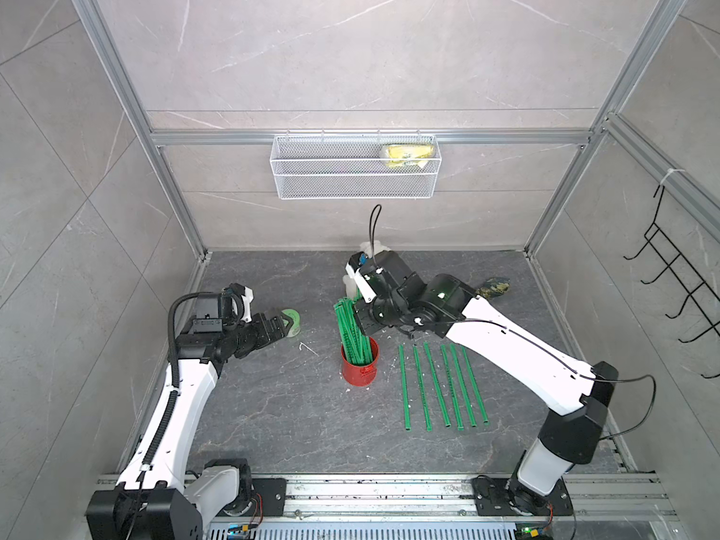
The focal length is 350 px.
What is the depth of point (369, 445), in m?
0.823
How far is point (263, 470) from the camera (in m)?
0.791
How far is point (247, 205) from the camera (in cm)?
113.2
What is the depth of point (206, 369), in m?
0.519
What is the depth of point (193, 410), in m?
0.481
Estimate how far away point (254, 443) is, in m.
0.830
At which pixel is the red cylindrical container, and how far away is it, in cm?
(359, 375), 85.3 cm
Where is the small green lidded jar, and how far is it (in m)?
(292, 314), 1.003 m
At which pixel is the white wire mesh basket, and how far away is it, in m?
(402, 166), 0.908 m
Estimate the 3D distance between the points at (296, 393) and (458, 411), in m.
0.414
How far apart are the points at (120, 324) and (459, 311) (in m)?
0.800
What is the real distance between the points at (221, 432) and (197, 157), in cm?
75.3
